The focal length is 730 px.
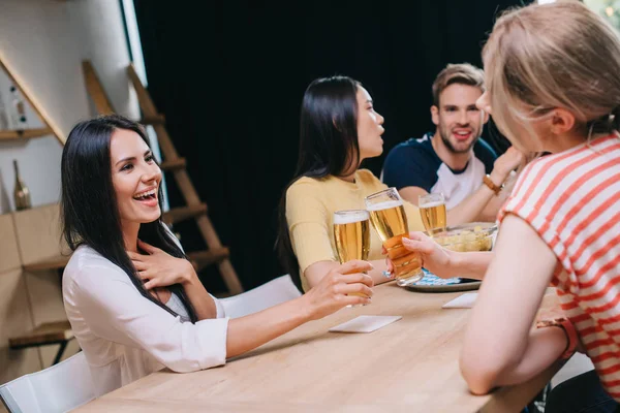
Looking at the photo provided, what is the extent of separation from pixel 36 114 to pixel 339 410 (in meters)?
3.78

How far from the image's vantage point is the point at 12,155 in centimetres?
426

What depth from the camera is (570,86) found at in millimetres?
1029

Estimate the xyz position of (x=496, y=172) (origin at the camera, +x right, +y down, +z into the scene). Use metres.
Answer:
(0.74, -0.13, 2.91)

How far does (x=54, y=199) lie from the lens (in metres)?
4.50

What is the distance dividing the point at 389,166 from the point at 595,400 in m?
2.00

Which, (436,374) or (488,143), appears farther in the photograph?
(488,143)

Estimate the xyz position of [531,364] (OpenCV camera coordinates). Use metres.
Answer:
(0.33, 0.23, 1.08)

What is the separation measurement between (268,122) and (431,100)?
117cm

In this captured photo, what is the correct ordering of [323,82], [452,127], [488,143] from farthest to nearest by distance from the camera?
1. [488,143]
2. [452,127]
3. [323,82]

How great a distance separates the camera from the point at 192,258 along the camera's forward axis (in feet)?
15.7

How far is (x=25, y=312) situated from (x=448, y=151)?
2502mm

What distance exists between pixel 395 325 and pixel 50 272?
10.8ft

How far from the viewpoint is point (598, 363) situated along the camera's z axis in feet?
3.67

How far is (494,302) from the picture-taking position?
0.99 metres

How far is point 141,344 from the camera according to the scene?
144cm

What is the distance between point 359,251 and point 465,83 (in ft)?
6.58

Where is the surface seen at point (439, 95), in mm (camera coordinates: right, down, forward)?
(609, -522, 3447)

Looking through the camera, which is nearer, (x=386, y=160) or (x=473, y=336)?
(x=473, y=336)

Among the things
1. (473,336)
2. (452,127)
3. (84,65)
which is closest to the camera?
(473,336)

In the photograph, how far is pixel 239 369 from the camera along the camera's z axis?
137 cm

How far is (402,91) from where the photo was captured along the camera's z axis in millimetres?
4332
